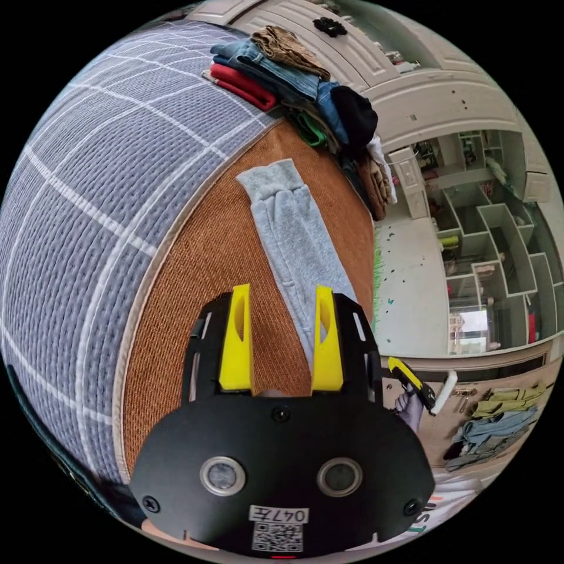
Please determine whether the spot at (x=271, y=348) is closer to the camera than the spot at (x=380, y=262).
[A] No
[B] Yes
B
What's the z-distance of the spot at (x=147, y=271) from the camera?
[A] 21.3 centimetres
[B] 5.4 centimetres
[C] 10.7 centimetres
A
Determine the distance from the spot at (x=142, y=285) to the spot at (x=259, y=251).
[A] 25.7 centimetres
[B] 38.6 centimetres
A
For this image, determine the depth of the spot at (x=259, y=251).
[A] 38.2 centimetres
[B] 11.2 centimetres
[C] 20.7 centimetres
A
